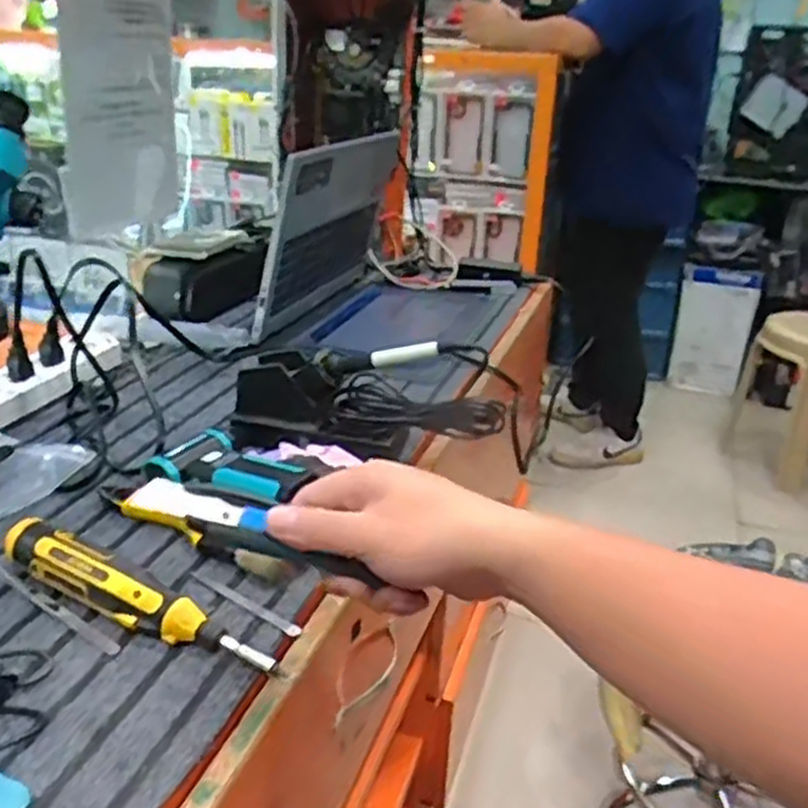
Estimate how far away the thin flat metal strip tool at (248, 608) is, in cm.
56.8
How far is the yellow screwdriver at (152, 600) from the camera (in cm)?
53.8
